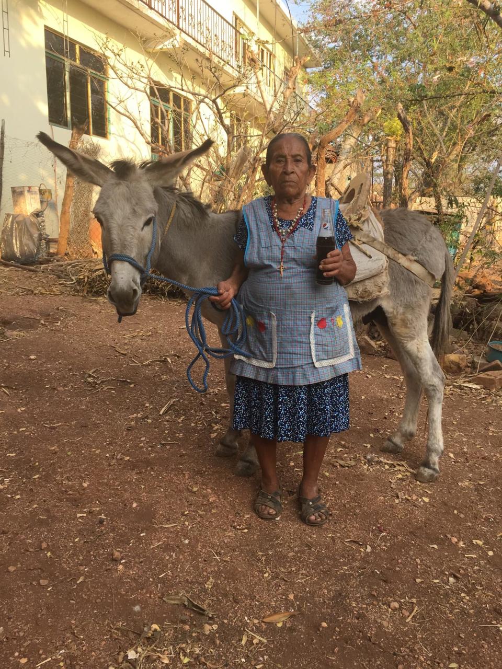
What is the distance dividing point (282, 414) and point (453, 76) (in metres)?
7.66

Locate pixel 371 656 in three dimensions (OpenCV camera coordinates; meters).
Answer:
(0.48, 1.28, 1.83)

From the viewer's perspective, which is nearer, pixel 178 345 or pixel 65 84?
pixel 178 345

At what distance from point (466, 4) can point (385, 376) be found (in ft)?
23.4

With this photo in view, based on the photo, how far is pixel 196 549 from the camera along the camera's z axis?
2381 mm

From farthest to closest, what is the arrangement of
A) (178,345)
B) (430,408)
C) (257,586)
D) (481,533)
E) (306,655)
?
1. (178,345)
2. (430,408)
3. (481,533)
4. (257,586)
5. (306,655)

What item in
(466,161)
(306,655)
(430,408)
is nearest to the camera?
(306,655)

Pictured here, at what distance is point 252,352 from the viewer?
2.47 m

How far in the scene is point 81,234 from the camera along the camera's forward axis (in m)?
9.12

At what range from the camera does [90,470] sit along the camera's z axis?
9.82 ft

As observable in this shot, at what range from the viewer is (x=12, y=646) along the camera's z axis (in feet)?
5.88

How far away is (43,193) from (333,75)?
7.81m

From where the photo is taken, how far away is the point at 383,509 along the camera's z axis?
2791mm

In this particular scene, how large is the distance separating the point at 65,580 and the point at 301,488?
132 centimetres

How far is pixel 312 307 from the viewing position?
233cm

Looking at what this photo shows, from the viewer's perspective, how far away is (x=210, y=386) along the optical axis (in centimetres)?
457

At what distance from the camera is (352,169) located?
9.48 m

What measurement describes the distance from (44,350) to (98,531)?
2892 mm

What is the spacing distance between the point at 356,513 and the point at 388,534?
23 cm

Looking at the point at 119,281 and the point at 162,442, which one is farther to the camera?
the point at 162,442

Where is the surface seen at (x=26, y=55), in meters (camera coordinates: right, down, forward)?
(-4.27, -5.32, 8.77)

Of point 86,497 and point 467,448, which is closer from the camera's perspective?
point 86,497

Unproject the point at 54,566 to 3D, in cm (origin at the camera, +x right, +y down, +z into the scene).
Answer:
(-93, 110, 219)
